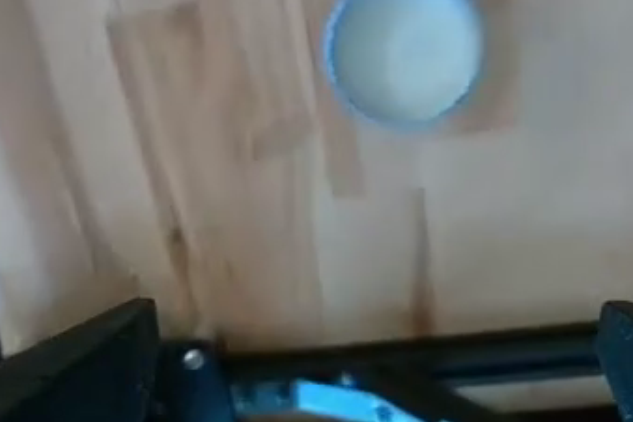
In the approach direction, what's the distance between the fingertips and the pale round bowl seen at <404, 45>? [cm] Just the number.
15
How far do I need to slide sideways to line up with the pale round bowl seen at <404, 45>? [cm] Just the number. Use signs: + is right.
+2
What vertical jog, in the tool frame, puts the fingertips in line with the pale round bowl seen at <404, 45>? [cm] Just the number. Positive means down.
-4
